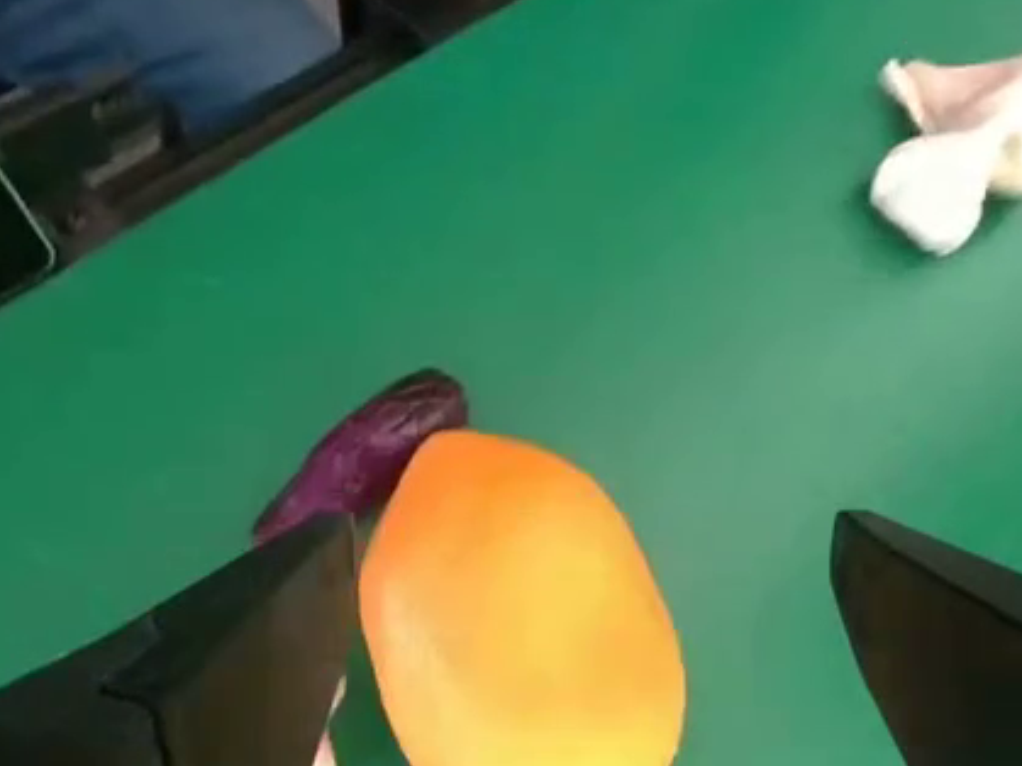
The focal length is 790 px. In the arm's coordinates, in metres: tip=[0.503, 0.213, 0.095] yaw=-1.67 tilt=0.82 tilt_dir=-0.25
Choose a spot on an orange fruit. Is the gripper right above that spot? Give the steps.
Orange fruit: at (523, 635)
Where the gripper would land: (554, 586)
Gap right in the picture: about -0.005 m
Gap up in the picture: about -0.009 m
Picture right, in the arm's axes = (cos(yaw), sin(yaw)) = (cos(-1.67), sin(-1.67)) = (-0.099, -0.995)
Picture up, in the arm's axes = (-sin(yaw), cos(yaw)) = (0.995, -0.099)
Move = gap right * picture right + gap up * picture up = -0.005 * (-0.099, -0.995) + (-0.009) * (0.995, -0.099) = (-0.008, 0.006) m
Target = tip + move = (0.503, 0.213) + (-0.008, 0.006) = (0.495, 0.219) m
Distance to move = sqrt((-0.008)^2 + 0.006^2) = 0.010 m
Lined up (within 0.02 m)? 0.010 < 0.02, so yes
